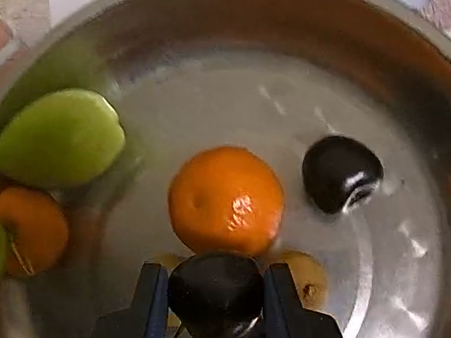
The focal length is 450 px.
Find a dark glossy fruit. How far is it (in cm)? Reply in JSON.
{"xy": [340, 169], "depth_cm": 14.8}
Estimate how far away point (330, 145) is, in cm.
15.3
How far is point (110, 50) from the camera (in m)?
0.185
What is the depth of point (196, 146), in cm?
18.3
